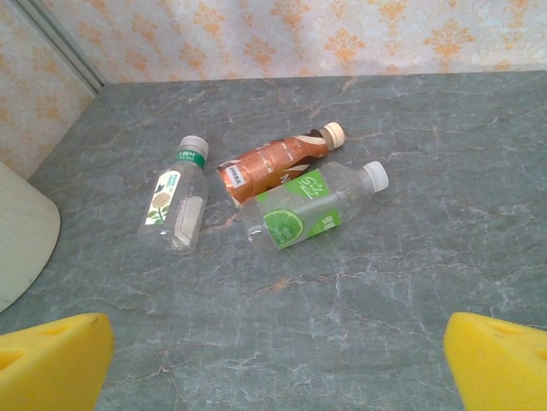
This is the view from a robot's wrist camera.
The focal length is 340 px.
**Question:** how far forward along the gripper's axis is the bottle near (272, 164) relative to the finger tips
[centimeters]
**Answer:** 30.1cm

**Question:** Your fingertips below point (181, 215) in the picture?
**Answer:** Yes

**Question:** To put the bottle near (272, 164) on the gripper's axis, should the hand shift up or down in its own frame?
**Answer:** Down

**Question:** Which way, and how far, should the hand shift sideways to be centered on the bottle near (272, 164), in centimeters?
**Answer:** Left by 0.6cm

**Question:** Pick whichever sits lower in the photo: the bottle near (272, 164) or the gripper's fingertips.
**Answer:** The gripper's fingertips

